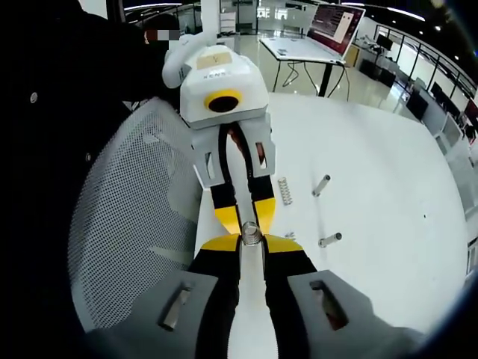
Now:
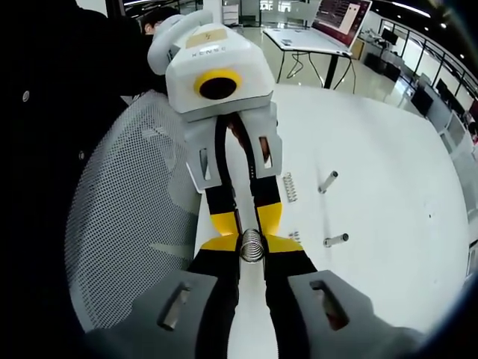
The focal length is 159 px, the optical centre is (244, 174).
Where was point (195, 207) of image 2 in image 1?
[193, 213]
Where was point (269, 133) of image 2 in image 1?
[265, 139]
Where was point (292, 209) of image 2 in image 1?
[287, 211]
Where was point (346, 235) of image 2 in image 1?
[339, 234]
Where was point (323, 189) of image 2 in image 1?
[316, 192]
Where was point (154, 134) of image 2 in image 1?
[156, 141]
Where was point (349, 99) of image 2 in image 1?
[343, 106]
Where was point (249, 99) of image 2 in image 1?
[248, 111]
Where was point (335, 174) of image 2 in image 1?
[328, 178]
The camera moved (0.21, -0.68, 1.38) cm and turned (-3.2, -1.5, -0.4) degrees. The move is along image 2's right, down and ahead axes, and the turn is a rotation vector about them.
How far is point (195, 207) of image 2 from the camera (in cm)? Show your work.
In image 1: (193, 213)
Lens distortion: small
Corrected for the turn = (193, 213) rotated by (3.2, 1.5, 0.4) degrees = (198, 203)
Parallax in y = 203 − 207 = -4 px, too small to triangulate
Depth ≈ 29.2 cm
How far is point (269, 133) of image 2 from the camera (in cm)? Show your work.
In image 1: (265, 139)
Lens distortion: small
Corrected for the turn = (265, 139) rotated by (3.2, 1.5, 0.4) degrees = (270, 130)
Parallax in y = 130 − 133 = -3 px, too small to triangulate
Depth ≈ 12.4 cm
